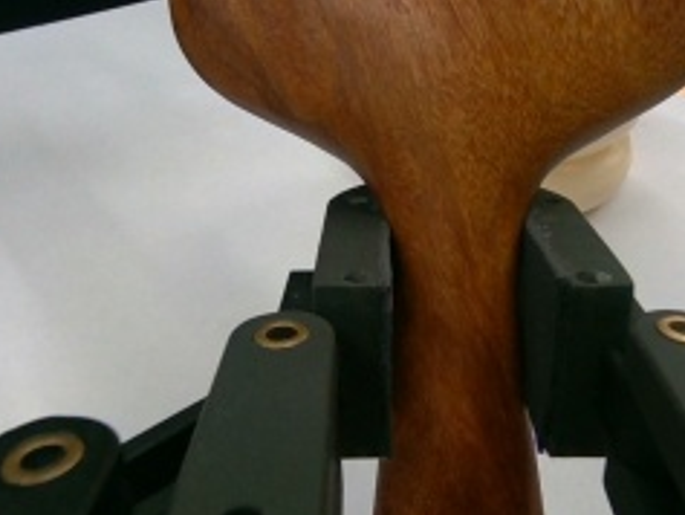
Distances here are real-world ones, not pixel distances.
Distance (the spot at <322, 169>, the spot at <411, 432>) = 10 inches.
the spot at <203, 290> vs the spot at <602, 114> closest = The spot at <602, 114>.
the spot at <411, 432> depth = 3 inches.
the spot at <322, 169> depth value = 13 inches.
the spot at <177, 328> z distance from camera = 10 inches.
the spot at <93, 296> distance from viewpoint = 11 inches.
